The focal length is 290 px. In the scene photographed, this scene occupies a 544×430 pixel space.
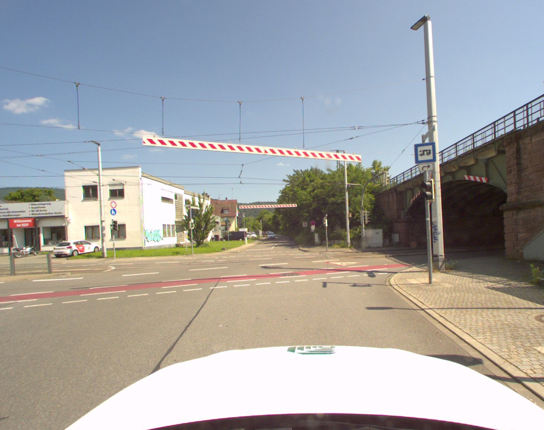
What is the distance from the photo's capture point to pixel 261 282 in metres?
9.71

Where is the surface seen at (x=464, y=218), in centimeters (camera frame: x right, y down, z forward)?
(2014, 36, 2847)

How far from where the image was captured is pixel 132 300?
786cm

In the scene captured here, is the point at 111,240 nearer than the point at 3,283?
No

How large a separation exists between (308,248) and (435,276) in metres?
20.6

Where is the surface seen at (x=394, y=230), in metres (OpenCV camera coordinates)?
(12.58, 1.51, 28.75)

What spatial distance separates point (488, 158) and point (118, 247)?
33708 mm

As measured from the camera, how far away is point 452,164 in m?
17.7

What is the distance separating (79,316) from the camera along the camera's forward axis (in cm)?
653

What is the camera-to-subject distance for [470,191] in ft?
78.7

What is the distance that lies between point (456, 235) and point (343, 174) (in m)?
14.0

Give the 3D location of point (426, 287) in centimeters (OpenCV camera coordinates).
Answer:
(430, 198, 756)

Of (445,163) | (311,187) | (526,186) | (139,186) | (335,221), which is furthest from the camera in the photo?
(311,187)

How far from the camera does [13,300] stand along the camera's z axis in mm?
8750

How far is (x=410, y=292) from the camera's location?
7233mm

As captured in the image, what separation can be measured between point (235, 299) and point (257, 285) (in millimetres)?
2056

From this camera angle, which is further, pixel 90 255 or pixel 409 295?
pixel 90 255

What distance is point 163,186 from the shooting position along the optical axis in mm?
38135

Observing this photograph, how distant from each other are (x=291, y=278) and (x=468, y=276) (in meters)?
5.94

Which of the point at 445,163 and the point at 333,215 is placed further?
the point at 333,215

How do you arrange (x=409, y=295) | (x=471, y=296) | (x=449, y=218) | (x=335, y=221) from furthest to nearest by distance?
1. (x=335, y=221)
2. (x=449, y=218)
3. (x=409, y=295)
4. (x=471, y=296)

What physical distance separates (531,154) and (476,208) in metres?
21.6

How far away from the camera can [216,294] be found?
321 inches
